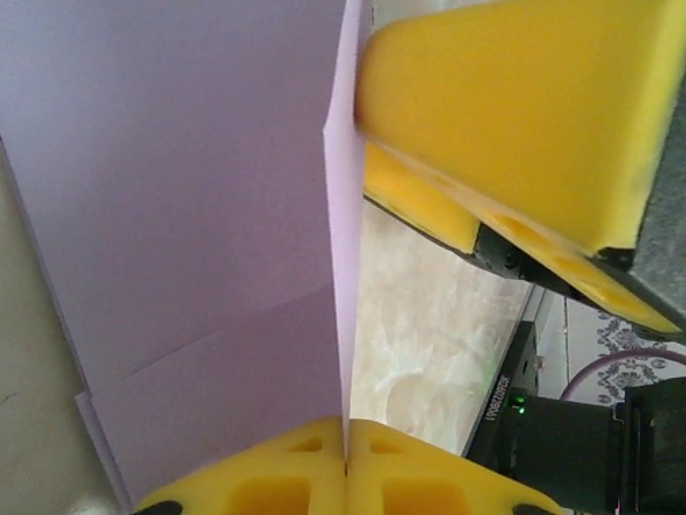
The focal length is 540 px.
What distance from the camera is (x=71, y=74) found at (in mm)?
77

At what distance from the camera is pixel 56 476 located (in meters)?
0.087

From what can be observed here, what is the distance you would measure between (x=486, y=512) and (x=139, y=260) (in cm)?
6.2

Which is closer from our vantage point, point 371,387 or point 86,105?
point 86,105

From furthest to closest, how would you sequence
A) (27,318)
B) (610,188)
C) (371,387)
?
(371,387)
(27,318)
(610,188)

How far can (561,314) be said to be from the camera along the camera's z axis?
1.929 ft

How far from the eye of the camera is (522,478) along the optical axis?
30.4 centimetres

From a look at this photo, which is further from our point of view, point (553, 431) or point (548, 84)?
point (553, 431)

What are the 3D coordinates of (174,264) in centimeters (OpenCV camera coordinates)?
(-2.7, 0.1, 8.7)

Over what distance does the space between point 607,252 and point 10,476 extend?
0.294 feet

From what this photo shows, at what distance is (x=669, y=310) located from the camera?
6.8 centimetres

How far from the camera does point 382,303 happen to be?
19.2 centimetres

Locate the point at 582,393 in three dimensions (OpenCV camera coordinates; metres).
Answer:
(0.288, 0.163, 0.642)

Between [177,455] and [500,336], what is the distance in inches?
11.31

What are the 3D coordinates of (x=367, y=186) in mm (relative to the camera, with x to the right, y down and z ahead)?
(6, -16, 124)

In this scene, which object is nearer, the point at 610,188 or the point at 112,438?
the point at 610,188

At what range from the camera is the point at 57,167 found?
0.079 metres

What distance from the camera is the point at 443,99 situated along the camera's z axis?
6.7cm

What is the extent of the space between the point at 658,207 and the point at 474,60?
0.028 metres

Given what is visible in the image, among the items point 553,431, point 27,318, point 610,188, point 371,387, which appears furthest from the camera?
point 553,431

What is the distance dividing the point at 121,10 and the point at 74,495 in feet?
0.256

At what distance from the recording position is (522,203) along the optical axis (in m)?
0.064

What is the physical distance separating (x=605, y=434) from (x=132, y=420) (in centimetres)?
27.7
